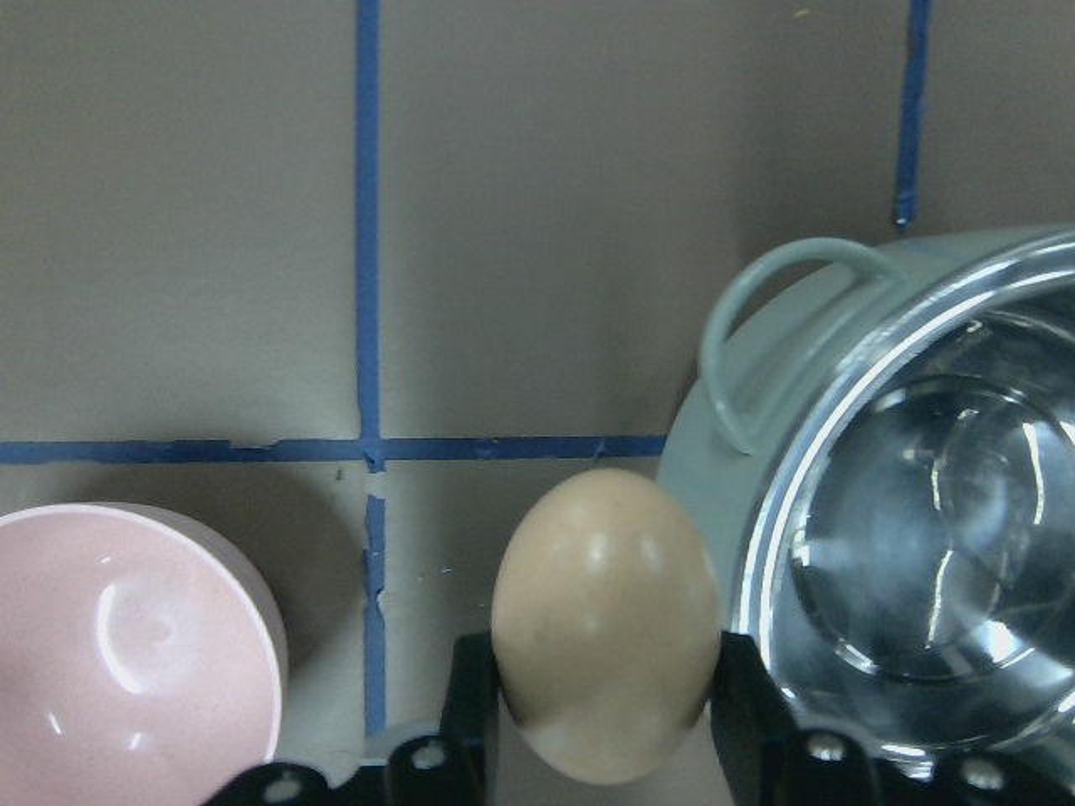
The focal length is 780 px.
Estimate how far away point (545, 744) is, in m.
0.144
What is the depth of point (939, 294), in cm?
22.7
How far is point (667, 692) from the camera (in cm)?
13.8
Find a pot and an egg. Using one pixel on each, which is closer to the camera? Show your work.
Pot: at (867, 460), depth ~ 32.4 cm
Egg: at (607, 605), depth ~ 13.6 cm
Comparison: 13.6 < 32.4
Answer: egg
